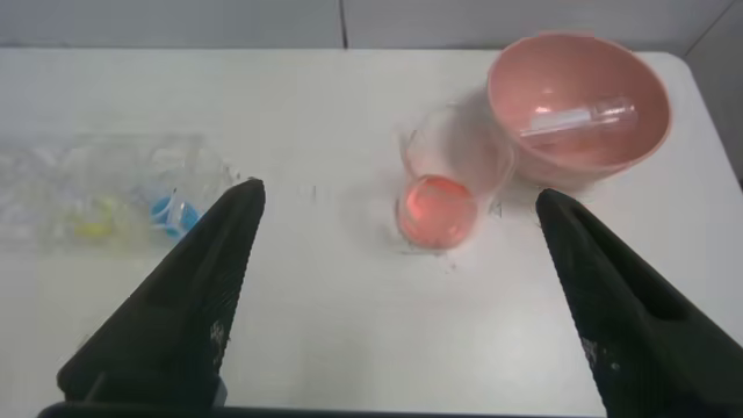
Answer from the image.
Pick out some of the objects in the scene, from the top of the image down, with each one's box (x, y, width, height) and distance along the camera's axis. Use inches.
pink bowl: [488, 34, 183, 154], 14.4 in
clear plastic tube: [520, 96, 117, 42], 13.4 in
clear plastic cup: [397, 106, 118, 144], 14.7 in

